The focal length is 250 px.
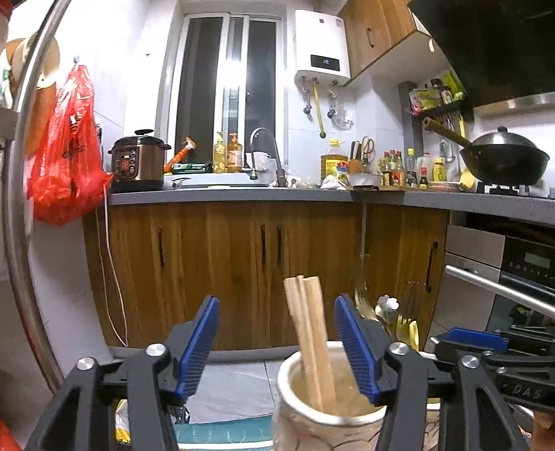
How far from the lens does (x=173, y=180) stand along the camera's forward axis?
1.333 meters

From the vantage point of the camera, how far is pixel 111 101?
3.306 ft

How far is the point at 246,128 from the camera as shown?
5.350ft

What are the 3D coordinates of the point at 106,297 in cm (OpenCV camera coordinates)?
(-75.4, 30.5, 89.5)

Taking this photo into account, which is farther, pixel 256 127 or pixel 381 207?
pixel 256 127

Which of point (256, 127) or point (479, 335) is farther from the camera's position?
point (256, 127)

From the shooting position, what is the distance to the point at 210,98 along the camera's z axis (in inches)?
61.36

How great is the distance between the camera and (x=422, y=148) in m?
1.331

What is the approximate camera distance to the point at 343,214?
41.21 inches

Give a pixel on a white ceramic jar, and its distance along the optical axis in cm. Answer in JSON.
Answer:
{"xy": [318, 441], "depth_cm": 10.4}

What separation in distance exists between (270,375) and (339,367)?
100.2 centimetres

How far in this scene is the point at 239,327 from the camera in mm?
1022

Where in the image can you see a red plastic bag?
[64,154]

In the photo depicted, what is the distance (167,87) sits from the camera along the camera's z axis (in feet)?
4.778

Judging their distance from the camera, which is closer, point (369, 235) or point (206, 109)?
point (369, 235)

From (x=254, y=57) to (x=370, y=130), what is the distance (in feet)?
3.311

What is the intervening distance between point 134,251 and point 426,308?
3.547 feet

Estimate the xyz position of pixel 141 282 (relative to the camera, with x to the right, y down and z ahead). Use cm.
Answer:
(-56.5, 23.0, 92.1)

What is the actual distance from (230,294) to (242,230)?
10.60 inches

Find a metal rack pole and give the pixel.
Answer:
[20,175]
